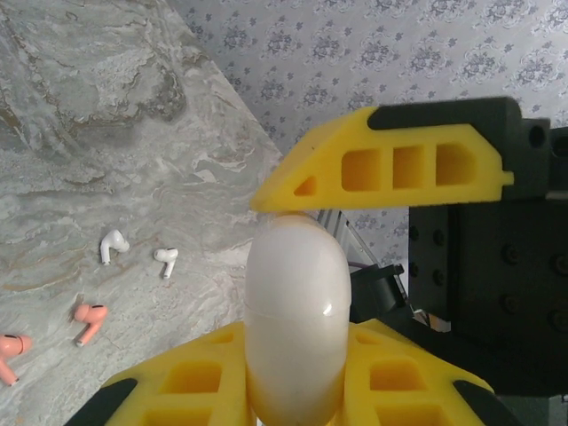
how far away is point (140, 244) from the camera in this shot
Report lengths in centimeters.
34.0 centimeters
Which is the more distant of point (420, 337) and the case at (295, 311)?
point (420, 337)
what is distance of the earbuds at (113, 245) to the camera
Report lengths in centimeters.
30.8 centimeters
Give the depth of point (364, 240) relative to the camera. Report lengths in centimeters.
80.8 centimeters
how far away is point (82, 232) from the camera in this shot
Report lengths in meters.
0.299 meters
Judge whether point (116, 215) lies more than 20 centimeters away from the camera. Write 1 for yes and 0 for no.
1
